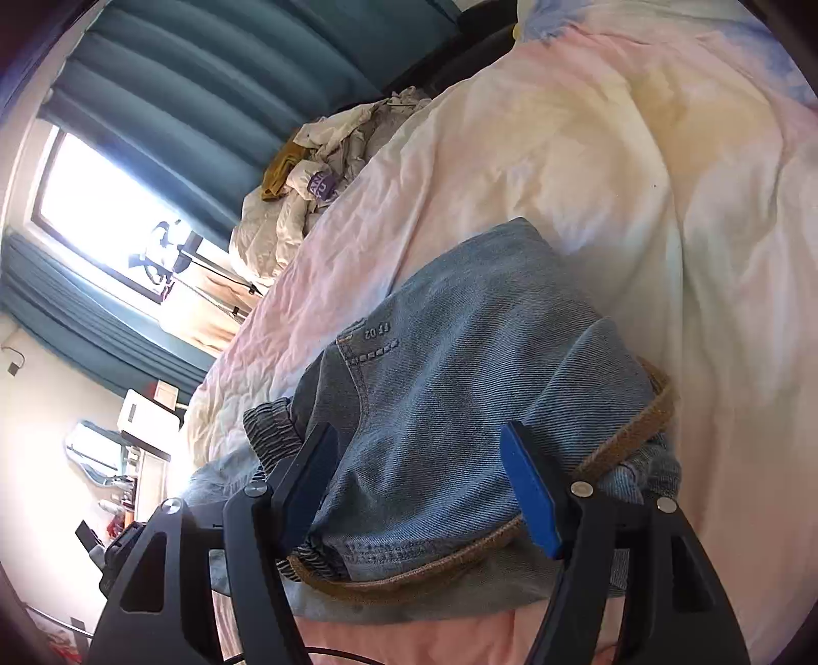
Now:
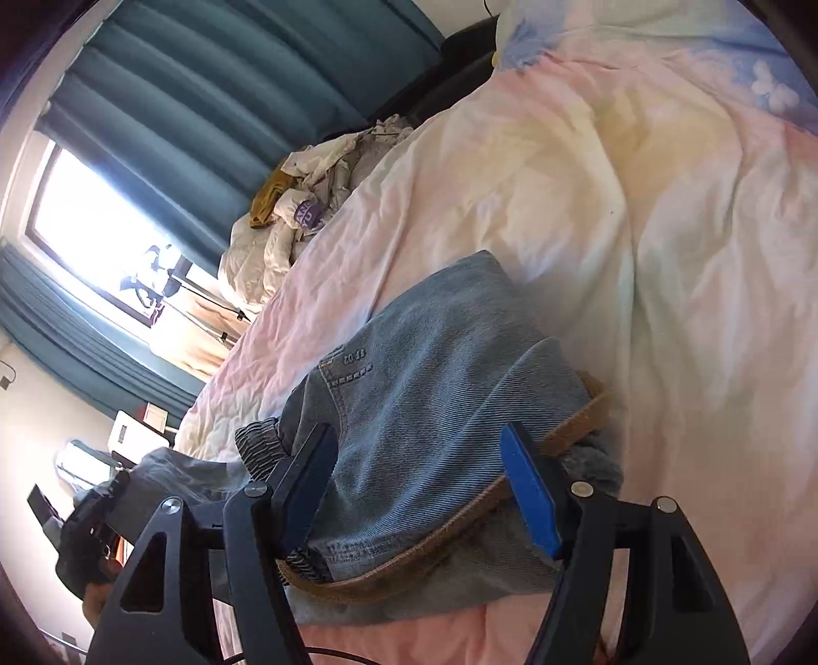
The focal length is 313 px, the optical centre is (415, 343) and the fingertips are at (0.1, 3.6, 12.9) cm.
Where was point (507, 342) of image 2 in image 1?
[561, 320]
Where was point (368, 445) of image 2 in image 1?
[395, 434]
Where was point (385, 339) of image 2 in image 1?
[413, 312]
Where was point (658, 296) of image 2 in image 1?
[706, 276]
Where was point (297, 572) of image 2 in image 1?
[311, 569]
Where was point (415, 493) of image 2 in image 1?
[455, 493]
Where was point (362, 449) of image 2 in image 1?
[387, 438]
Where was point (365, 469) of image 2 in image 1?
[393, 462]
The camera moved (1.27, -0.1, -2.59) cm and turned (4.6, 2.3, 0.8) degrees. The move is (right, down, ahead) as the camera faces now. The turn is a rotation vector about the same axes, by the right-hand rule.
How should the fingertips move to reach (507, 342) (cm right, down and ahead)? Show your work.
In image 1: (561, 320)
Lens distortion: too large to triangulate
Depth ≈ 16.4 cm
Right of the camera ≈ 5.0 cm
Down from the camera ≈ 0.0 cm
Offset = (right, down, depth) - fingertips = (5.0, 0.0, 16.4) - (0.1, 3.6, 12.9) = (4.9, -3.6, 3.5) cm
Would closing now pinch that exact spot? no
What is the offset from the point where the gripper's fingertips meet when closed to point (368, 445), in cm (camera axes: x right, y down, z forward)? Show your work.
In image 1: (395, 434)
Lens distortion: too large to triangulate
Depth ≈ 18.9 cm
Right of the camera ≈ -2.9 cm
Down from the camera ≈ 6.5 cm
Offset = (right, down, depth) - fingertips = (-2.9, 6.5, 18.9) - (0.1, 3.6, 12.9) = (-3.0, 2.9, 6.0) cm
Would closing now pinch that exact spot? no
